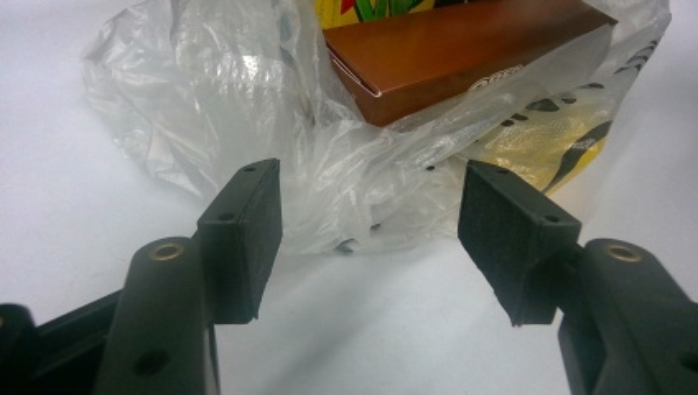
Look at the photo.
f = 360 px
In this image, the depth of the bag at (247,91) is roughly 5.9 inches.
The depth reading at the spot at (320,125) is 5.8 inches.
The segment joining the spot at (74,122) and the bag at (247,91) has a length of 4.0 inches.
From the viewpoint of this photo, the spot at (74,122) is 7.1 inches away.
